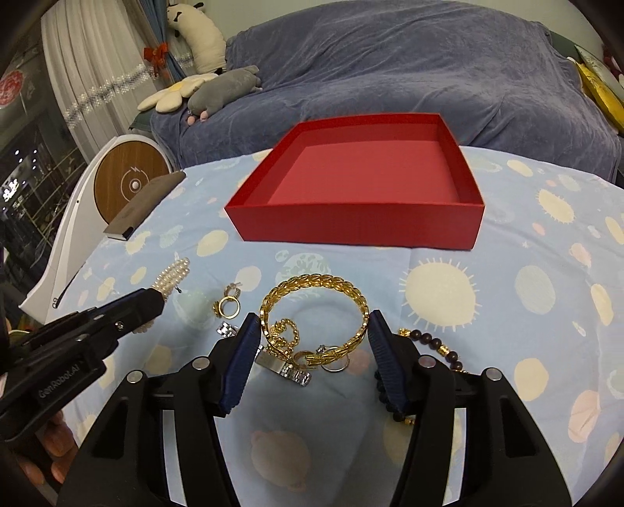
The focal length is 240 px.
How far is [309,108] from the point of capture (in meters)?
0.73

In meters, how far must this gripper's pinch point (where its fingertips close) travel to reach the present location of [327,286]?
0.02

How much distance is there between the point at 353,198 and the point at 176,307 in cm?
23.0

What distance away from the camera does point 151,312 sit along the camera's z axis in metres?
0.12

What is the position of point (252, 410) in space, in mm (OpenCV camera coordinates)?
(-42, 111, 140)

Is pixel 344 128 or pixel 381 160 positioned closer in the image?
pixel 381 160

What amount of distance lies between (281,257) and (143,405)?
189mm

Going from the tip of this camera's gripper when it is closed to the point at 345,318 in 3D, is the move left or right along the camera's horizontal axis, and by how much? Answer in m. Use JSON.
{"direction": "right", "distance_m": 0.024}

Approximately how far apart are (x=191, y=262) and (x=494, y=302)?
0.31 meters

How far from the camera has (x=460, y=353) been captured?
0.13 meters

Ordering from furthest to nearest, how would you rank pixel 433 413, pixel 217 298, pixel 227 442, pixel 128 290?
1. pixel 128 290
2. pixel 217 298
3. pixel 227 442
4. pixel 433 413

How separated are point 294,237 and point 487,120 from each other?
2.456ft

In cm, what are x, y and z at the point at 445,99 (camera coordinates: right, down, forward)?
(41.8, -48.0, 55.0)

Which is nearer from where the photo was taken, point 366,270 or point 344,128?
point 366,270

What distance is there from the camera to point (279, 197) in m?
0.31

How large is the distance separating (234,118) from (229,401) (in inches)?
40.80

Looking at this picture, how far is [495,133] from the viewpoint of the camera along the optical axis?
527 millimetres

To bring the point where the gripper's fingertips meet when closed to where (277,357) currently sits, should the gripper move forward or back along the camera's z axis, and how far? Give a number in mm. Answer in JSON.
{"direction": "forward", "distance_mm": 31}

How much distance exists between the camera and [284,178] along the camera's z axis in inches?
13.38

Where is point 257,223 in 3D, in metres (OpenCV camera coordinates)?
(-0.054, -0.030, 0.234)

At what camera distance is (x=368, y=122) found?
33.6cm

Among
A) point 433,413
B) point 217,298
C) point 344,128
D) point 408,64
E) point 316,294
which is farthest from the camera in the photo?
point 408,64

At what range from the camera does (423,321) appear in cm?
15.5

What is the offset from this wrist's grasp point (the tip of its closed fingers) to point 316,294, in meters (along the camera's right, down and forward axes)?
(0.003, -0.002, 0.066)

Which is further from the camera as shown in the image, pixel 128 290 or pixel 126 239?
pixel 126 239

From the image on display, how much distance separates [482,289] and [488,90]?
86.3 cm

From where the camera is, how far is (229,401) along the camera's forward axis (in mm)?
66
